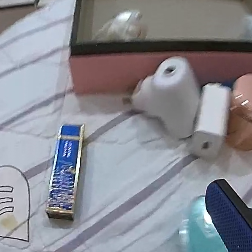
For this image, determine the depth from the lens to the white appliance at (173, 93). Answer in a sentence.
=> The white appliance at (173, 93) lies at roughly 8 inches from the camera.
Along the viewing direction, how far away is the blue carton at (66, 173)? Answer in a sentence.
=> In this image, the depth of the blue carton at (66, 173) is roughly 7 inches.
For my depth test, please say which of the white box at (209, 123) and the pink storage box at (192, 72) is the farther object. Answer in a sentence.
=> When the white box at (209, 123) and the pink storage box at (192, 72) are compared by camera distance, the farther is the pink storage box.
